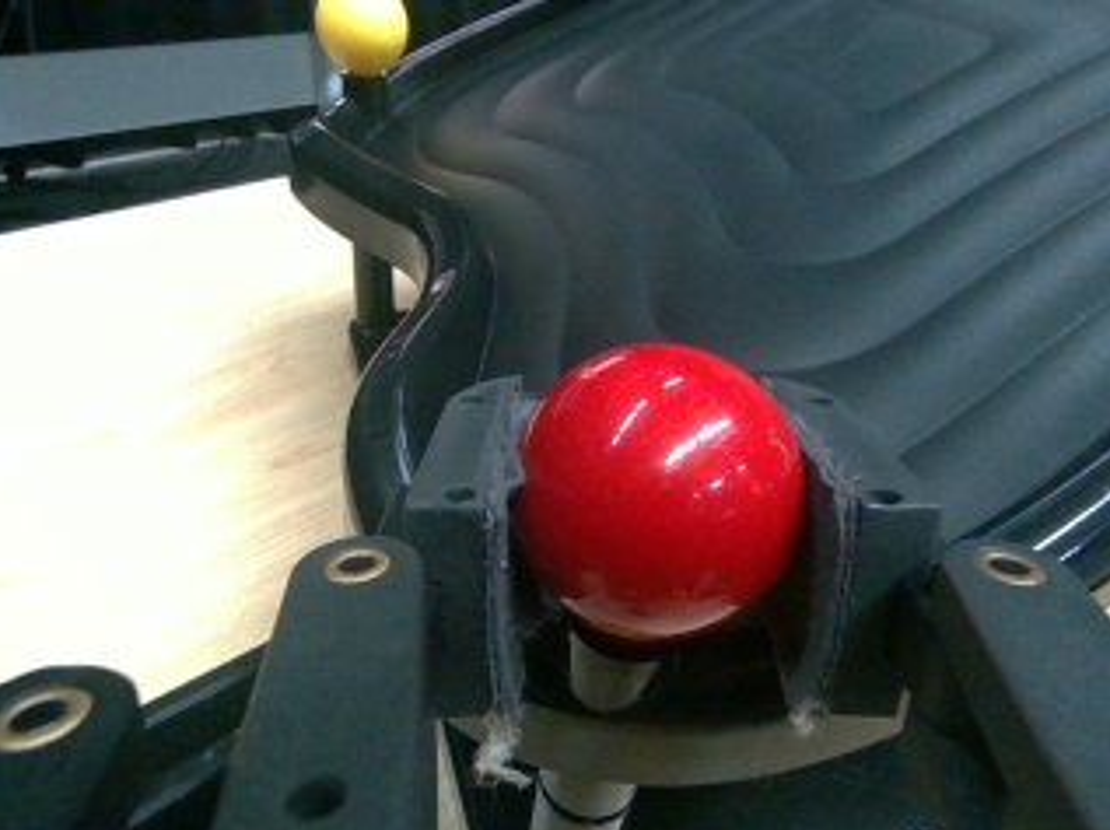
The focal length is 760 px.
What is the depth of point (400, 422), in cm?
13.7
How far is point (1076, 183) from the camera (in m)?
0.17
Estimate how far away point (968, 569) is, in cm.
7.0
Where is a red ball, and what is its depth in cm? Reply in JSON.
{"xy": [663, 492], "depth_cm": 7.5}
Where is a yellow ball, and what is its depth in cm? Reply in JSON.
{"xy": [362, 47], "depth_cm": 25.3}
